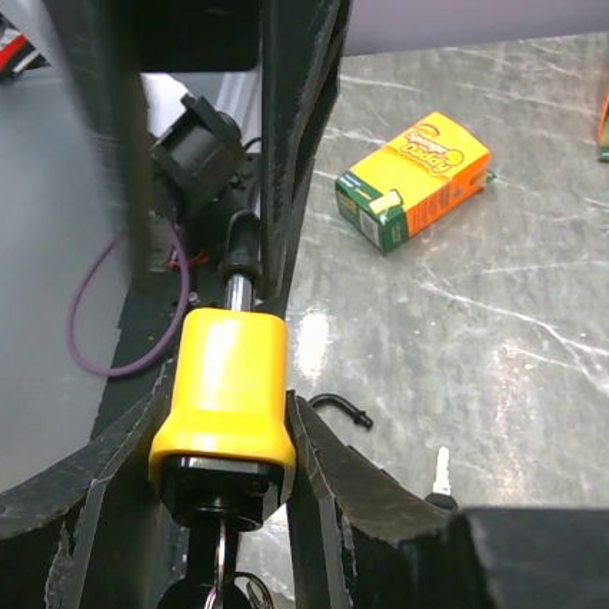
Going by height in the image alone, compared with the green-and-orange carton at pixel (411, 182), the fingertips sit lower.
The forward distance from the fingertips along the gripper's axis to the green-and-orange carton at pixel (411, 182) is 33.9 centimetres.
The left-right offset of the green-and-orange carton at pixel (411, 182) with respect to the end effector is 14.8 centimetres right.
